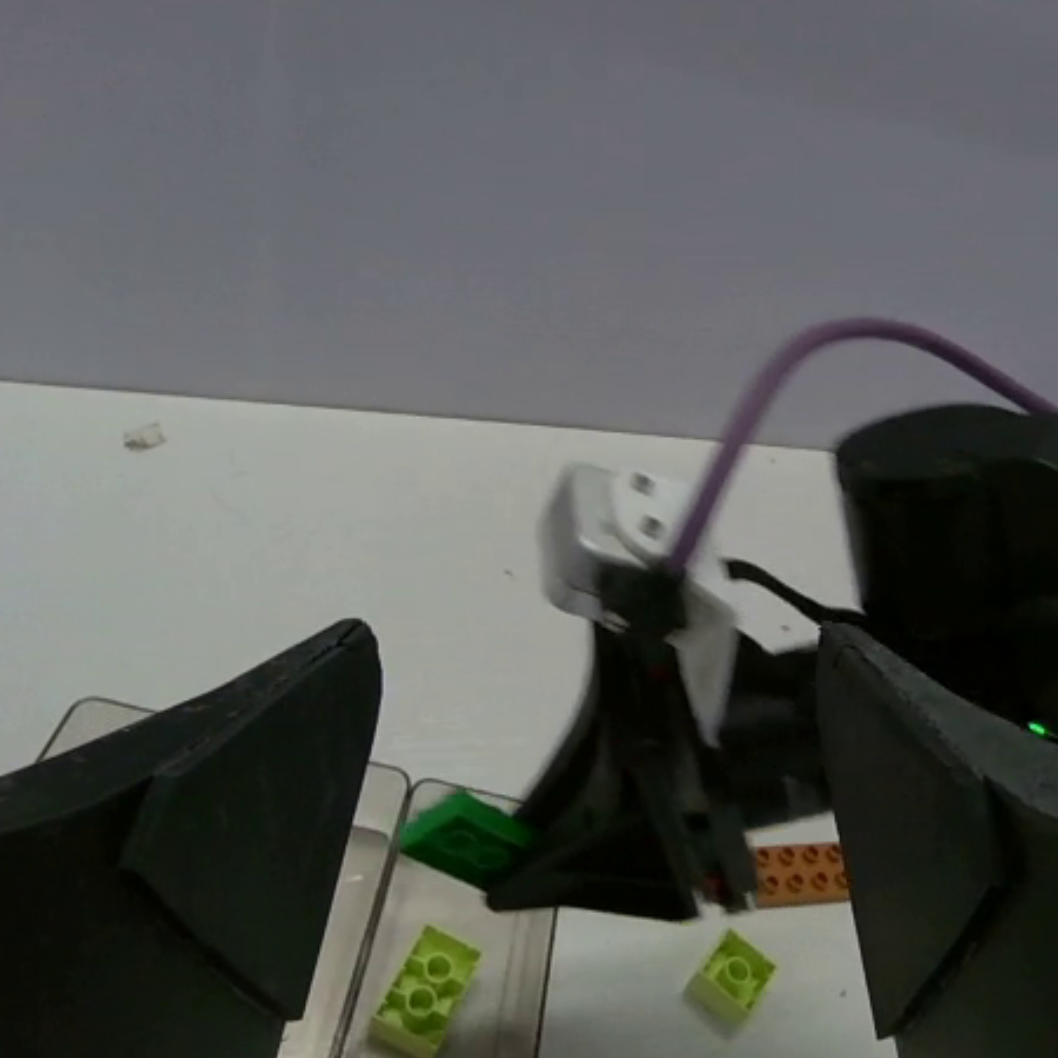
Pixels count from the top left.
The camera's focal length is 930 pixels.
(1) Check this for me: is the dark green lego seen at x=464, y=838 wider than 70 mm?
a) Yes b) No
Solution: b)
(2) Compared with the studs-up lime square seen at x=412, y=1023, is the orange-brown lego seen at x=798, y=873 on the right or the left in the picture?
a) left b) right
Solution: b)
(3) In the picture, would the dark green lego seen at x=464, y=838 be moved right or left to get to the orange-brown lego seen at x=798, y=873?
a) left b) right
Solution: b)
